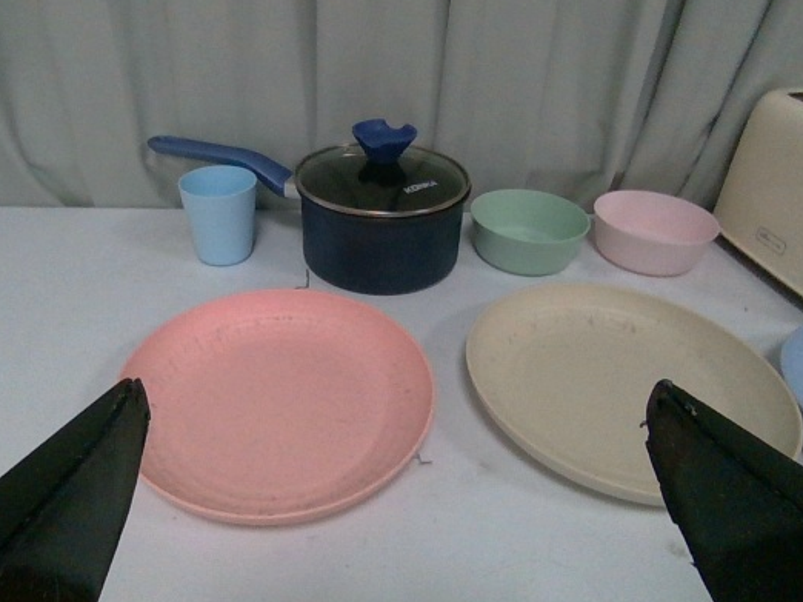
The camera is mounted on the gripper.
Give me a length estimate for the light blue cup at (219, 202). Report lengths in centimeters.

Approx. 10.3 cm.

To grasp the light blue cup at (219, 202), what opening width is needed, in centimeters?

Approx. 6.4 cm.

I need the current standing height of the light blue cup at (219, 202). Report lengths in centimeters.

Approx. 8.3 cm.

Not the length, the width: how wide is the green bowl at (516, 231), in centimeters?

Approx. 11.1 cm.

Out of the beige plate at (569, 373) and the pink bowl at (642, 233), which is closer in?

The beige plate.

